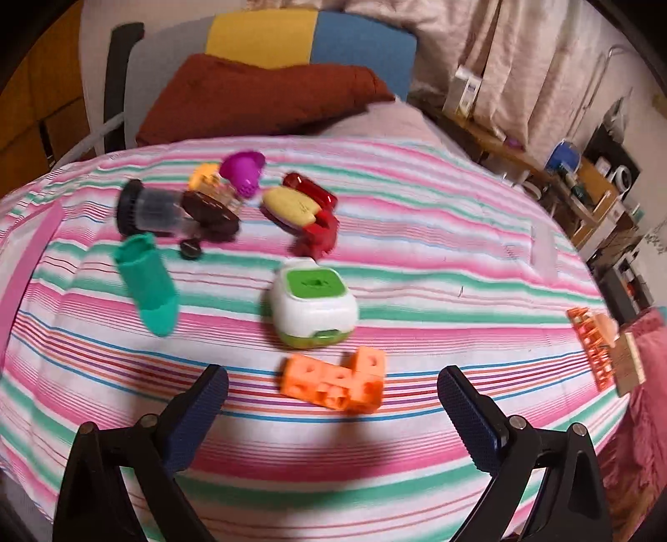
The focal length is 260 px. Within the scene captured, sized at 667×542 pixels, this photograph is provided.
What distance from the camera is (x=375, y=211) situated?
0.29 meters

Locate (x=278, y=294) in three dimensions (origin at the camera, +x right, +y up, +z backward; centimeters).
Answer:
(-3.2, -0.2, -15.1)

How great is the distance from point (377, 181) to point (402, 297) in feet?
0.64

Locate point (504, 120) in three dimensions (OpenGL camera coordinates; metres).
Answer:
(0.784, 0.779, -0.770)

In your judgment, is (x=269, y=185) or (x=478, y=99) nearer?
(x=269, y=185)

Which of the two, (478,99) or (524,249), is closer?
(524,249)

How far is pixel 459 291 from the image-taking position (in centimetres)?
23.4

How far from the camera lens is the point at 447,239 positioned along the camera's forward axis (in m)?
0.28

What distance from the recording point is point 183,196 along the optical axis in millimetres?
174

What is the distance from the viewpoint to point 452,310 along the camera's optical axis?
21.8cm

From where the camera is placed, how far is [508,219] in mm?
360

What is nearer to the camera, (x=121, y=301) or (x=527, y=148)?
(x=121, y=301)

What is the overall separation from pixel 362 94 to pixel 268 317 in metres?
0.53

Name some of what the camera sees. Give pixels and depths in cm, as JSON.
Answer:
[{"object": "rust-red cushion", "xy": [249, 96], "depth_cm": 38.0}, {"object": "teal stand", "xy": [150, 284], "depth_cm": 14.4}, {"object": "purple cup", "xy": [244, 171], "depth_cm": 24.7}]

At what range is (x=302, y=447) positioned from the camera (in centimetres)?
13.2

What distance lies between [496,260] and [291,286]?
0.891ft

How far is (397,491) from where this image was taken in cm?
12.0

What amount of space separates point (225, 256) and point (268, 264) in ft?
0.13
